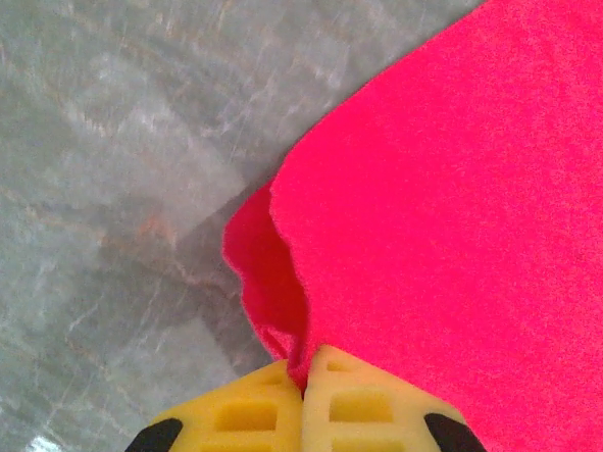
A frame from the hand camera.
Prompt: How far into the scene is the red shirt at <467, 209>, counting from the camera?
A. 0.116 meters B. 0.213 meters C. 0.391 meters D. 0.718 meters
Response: B. 0.213 meters

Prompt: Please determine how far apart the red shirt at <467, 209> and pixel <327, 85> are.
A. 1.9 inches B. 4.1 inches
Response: B. 4.1 inches

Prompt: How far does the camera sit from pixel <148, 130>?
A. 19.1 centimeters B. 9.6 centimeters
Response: A. 19.1 centimeters

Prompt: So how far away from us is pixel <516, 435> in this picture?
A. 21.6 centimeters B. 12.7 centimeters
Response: A. 21.6 centimeters

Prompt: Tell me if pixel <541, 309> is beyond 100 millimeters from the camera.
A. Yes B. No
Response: A. Yes

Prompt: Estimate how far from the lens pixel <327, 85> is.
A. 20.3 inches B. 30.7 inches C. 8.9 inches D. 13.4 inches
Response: C. 8.9 inches

